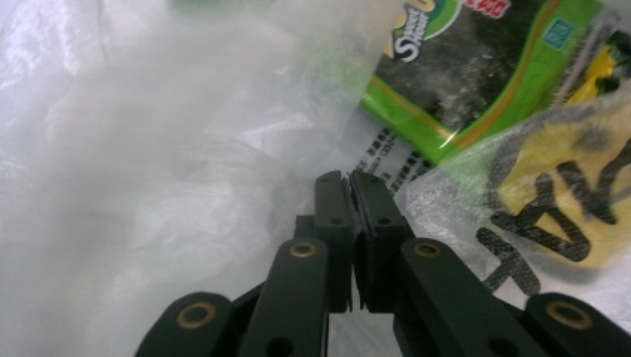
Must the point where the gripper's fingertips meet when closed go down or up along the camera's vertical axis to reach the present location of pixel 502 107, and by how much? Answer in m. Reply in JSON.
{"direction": "up", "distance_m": 0.037}

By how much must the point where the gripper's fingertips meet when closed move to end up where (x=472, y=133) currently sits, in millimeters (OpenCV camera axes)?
(55, -26, 18)

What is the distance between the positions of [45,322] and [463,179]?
15.8cm

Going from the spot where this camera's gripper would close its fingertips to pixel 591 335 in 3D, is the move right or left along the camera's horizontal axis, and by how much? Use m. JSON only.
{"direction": "right", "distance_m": 0.034}

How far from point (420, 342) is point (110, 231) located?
101 mm

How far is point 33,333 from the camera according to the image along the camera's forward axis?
0.11 m

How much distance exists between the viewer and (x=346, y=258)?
76 mm

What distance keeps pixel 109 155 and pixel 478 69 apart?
0.15m

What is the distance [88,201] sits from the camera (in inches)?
4.77

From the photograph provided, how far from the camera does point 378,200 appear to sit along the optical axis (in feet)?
0.28

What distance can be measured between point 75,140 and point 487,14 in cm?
17.3

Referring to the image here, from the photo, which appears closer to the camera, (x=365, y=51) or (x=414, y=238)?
(x=414, y=238)

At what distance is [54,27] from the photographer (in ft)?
0.42

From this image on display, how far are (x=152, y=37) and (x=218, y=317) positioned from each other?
0.395ft

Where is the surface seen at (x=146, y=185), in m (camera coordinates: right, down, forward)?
(-0.068, 0.003, 0.129)

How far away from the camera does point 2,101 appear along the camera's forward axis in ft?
0.40

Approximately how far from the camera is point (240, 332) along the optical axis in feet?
0.20

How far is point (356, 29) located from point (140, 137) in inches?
3.96

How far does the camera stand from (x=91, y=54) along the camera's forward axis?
0.13 meters

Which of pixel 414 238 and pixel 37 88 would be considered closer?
pixel 414 238

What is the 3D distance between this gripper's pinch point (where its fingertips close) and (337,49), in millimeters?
68

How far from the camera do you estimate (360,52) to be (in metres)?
0.14

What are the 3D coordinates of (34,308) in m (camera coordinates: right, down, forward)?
(-0.096, 0.044, 0.110)

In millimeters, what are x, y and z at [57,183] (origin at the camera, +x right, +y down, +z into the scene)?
(-95, 2, 118)
